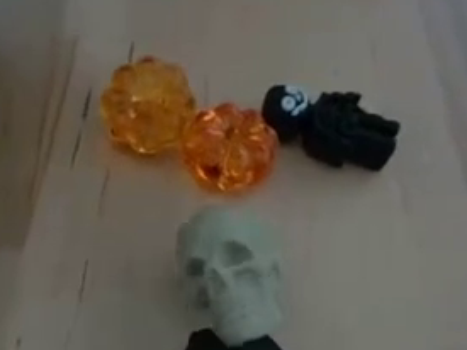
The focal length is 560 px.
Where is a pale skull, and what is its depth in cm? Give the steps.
Location: (226, 248)
Opposite edges: (203, 209), (266, 333)
Size in pixels = √((266 - 203)² + (333 - 209)²) = 139 px
Real size ≈ 2.7 cm
Distance from the camera = focal length × real size / size in pixels = 560 × 2.7 / 139 = 10.9 cm
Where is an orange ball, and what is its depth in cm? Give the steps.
Location: (231, 140)
Opposite edges: (182, 147), (275, 147)
Size in pixels = 275 - 182 = 93 px
Real size ≈ 2.3 cm
Distance from the camera = focal length × real size / size in pixels = 560 × 2.3 / 93 = 13.8 cm
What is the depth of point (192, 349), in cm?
9.6
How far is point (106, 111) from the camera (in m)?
0.136
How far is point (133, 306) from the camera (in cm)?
11.9
